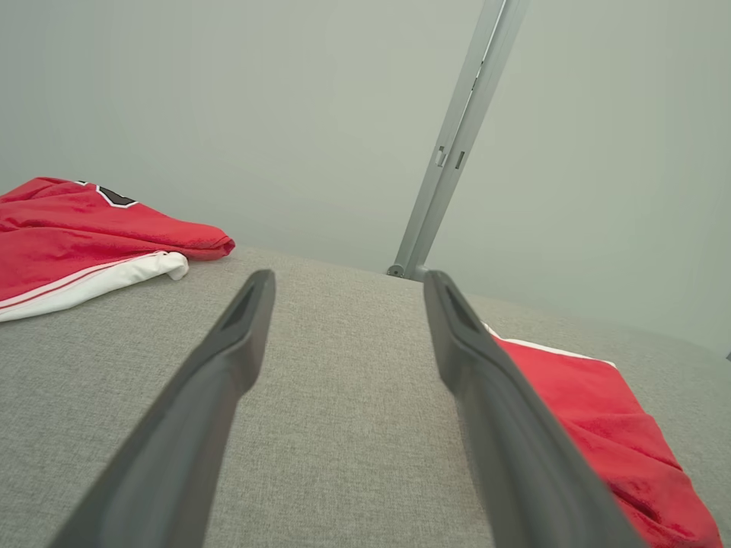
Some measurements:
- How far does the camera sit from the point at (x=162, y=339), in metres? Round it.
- 0.27m
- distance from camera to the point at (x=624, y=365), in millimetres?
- 444mm
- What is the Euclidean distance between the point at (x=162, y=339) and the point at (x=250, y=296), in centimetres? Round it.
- 22cm
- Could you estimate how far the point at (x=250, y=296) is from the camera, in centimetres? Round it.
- 9cm
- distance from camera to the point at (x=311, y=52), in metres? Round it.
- 0.61m
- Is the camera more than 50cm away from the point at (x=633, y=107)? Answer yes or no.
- yes
